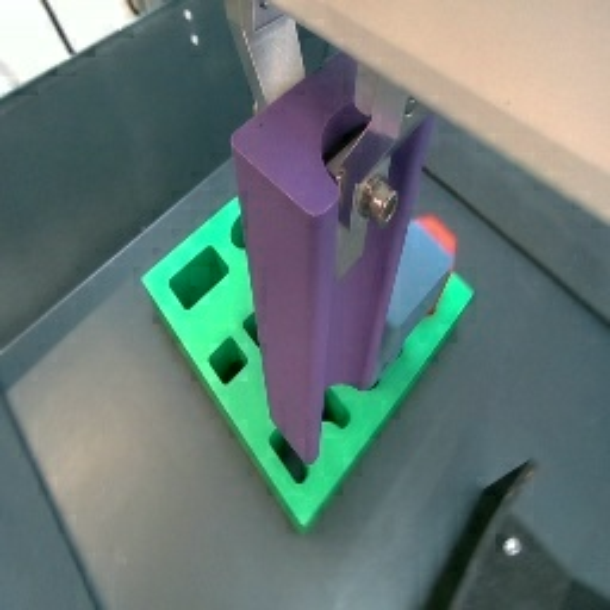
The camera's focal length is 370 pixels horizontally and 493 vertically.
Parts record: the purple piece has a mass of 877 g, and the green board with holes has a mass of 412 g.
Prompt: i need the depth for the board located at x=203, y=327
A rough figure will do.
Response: 339 millimeters

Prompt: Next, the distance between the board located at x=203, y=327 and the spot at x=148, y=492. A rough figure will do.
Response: 120 millimeters

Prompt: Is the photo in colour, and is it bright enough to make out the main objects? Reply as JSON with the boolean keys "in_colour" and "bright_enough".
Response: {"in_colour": true, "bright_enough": true}

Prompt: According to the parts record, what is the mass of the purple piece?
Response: The purple piece has a mass of 877 g.

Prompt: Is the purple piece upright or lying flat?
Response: Upright

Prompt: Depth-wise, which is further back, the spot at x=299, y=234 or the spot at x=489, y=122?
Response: the spot at x=299, y=234

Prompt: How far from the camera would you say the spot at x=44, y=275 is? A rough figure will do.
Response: 385 millimeters

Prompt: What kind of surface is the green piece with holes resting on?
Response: A smooth, dark grey surface

